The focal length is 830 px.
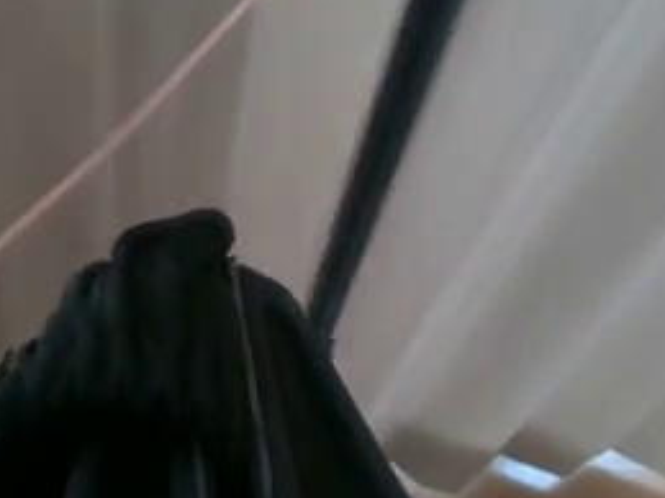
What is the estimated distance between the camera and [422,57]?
13.04 inches

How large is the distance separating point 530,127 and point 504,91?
43 millimetres

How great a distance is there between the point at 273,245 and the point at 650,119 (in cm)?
33.5

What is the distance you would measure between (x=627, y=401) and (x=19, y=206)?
84.2cm

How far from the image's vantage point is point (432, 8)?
31.5 cm

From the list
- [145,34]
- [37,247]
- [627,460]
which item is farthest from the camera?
[627,460]

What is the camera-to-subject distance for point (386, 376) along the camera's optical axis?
3.373 ft

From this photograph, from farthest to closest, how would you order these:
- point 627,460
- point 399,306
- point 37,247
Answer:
point 627,460 → point 399,306 → point 37,247

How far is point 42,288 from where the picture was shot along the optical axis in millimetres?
846

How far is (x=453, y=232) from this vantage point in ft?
2.684

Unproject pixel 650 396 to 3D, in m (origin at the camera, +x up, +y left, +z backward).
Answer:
(-0.195, -0.403, -1.184)

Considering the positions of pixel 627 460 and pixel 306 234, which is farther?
pixel 627 460

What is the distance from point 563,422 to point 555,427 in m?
0.022

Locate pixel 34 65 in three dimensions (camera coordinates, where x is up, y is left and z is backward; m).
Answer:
(0.140, 0.223, -0.616)

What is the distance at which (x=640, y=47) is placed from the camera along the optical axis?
672mm

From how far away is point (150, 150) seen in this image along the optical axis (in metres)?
0.727

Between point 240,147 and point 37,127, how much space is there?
0.167 m

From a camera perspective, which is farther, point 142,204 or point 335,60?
point 142,204

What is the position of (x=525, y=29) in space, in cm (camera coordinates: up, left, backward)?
(15.2, -12.9, -64.6)

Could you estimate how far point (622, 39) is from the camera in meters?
0.664

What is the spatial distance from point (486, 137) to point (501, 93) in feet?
0.146

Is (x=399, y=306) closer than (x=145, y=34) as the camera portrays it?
No

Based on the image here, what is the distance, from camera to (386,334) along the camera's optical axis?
96.6 centimetres
